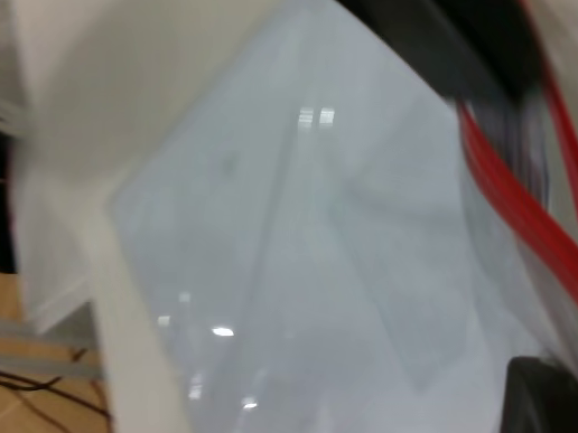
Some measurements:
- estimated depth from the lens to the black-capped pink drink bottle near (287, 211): Not in frame
